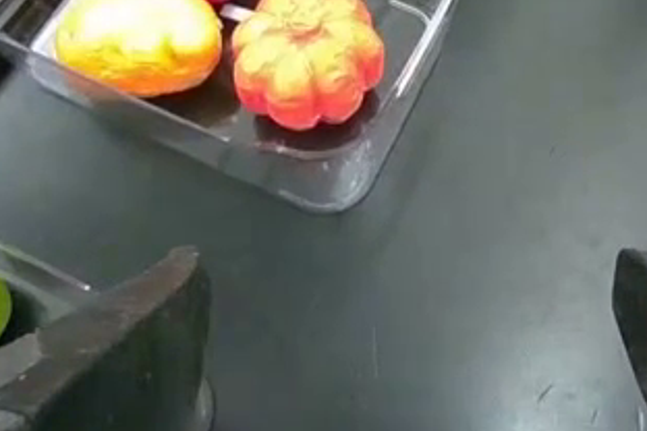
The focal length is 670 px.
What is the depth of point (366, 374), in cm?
33.6
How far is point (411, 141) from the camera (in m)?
0.386
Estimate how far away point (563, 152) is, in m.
0.380
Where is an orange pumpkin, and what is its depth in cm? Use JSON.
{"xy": [305, 46], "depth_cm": 34.1}
